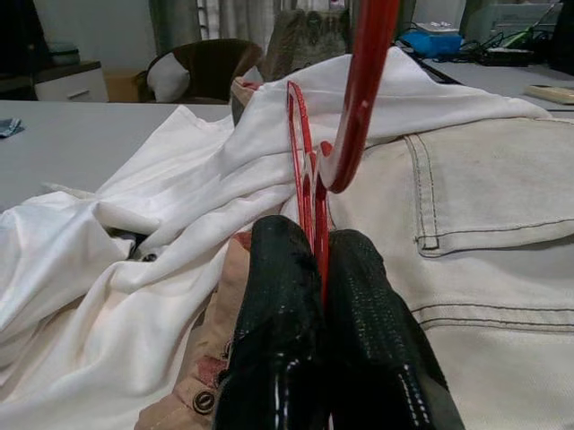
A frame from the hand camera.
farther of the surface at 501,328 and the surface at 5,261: the surface at 5,261
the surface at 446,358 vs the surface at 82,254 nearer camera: the surface at 446,358
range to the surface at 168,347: 188 millimetres
